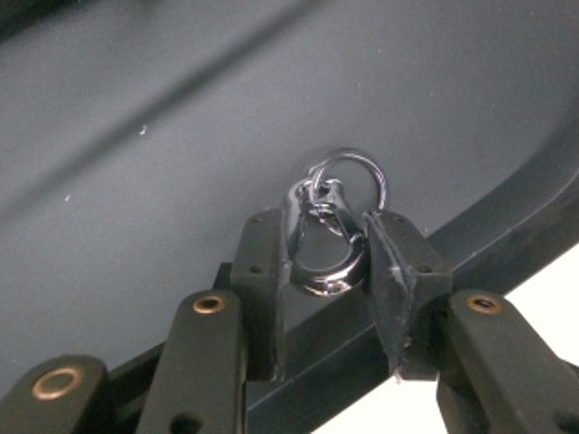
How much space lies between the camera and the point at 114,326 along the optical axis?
0.434ft

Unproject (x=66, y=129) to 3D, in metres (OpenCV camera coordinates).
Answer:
(-0.072, -0.028, 0.126)

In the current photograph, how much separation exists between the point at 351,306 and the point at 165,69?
103mm

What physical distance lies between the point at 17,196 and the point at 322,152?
0.332ft

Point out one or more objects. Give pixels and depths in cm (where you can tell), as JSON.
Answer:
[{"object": "black oval tray", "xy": [538, 208], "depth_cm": 14.7}, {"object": "silver snap hook", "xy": [326, 272]}, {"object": "small key ring", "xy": [362, 170]}]

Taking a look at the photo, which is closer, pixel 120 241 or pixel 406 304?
pixel 406 304

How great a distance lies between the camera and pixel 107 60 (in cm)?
12.6

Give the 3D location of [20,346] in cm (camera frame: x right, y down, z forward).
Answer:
(-9.0, 4.3, 12.9)

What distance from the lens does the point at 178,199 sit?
13.2cm

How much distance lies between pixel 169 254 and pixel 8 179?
0.184ft

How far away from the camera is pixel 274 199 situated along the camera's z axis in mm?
135

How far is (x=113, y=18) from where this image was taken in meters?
0.12

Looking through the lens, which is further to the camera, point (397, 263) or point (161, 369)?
point (397, 263)

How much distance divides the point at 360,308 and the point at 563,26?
0.13 m

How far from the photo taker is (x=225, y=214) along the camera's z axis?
13.4 centimetres

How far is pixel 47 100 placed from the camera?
0.12 meters

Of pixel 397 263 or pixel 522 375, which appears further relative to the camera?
pixel 397 263

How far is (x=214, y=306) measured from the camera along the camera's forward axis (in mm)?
73
